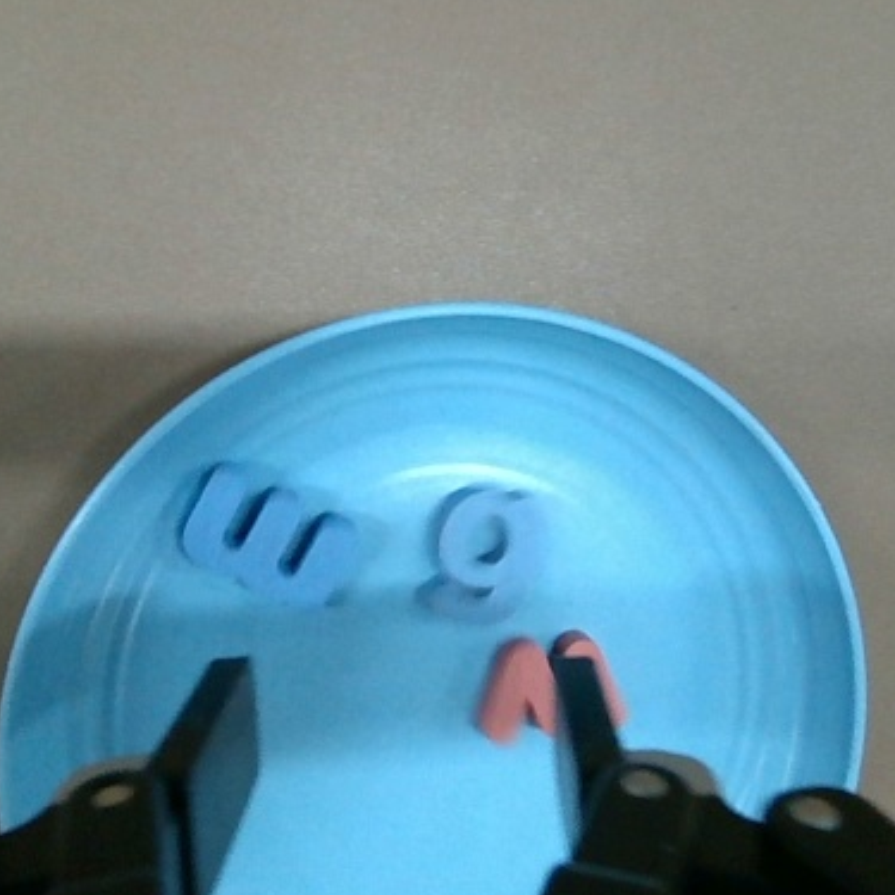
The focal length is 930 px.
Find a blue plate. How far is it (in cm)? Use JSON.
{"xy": [688, 542], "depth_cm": 23.2}
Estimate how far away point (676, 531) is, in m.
0.23
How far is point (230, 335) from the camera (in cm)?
21.5
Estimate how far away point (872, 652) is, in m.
0.25
